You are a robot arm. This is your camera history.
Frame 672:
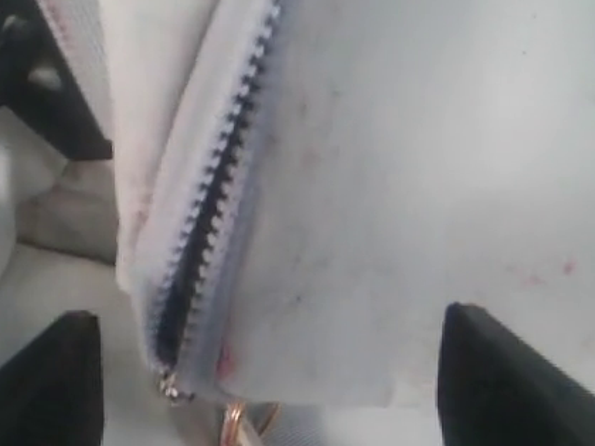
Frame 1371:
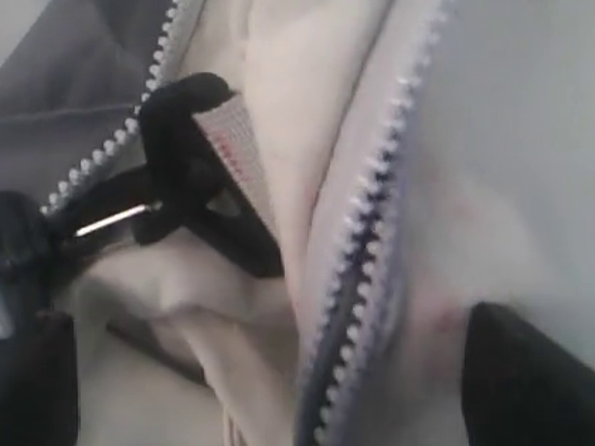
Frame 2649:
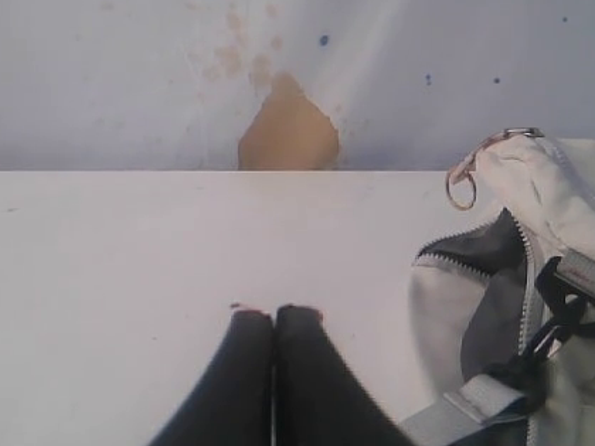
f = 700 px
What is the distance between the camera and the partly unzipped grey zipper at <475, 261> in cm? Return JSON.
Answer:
{"answer_cm": 50.8}
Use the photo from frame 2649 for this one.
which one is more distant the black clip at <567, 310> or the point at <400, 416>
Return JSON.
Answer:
{"answer": "point at <400, 416>"}
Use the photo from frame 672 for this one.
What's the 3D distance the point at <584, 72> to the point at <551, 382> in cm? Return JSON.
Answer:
{"answer_cm": 13.1}
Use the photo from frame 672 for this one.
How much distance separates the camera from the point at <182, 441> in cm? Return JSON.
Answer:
{"answer_cm": 21.0}
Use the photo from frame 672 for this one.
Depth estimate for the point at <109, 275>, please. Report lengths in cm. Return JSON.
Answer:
{"answer_cm": 19.0}
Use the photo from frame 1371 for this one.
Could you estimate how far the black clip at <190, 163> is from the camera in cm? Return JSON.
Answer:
{"answer_cm": 13.1}
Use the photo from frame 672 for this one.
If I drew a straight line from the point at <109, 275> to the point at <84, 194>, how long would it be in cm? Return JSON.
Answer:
{"answer_cm": 2.4}
